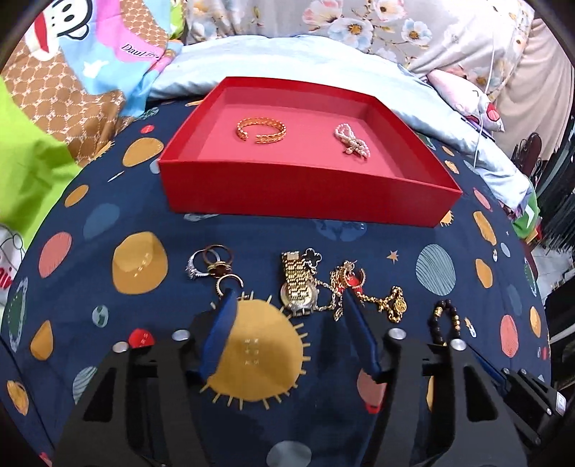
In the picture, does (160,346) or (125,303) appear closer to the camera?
(160,346)

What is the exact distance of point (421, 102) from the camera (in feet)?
1.559

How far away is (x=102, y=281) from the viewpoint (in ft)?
0.367

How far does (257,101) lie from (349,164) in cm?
18.2

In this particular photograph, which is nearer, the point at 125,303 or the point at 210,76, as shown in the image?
the point at 125,303

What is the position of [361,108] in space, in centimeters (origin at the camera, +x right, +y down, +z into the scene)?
(12.1, -20.6, 30.7)

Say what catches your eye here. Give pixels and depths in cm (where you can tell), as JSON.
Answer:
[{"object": "red tray", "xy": [302, 200], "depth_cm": 15.1}, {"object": "dark bead bracelet", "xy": [444, 321]}, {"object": "gold watch", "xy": [298, 283], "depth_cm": 12.6}, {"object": "pearl bracelet", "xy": [352, 141]}, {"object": "gold bangle", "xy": [261, 129]}, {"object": "floral quilt", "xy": [395, 25]}]

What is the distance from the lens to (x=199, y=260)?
0.446ft

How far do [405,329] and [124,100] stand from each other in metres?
0.437

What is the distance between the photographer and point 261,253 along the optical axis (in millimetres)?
147

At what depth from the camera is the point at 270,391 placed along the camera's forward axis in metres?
0.096

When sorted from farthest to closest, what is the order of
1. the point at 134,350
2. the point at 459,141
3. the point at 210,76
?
the point at 459,141, the point at 210,76, the point at 134,350

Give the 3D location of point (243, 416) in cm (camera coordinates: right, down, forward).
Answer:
(-2.3, 9.6, 8.5)

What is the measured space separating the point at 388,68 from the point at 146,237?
1.147 meters

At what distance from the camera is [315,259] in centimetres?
14.9

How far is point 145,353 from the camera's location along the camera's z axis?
6.3 centimetres

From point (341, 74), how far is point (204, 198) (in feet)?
1.642

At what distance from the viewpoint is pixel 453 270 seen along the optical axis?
160mm
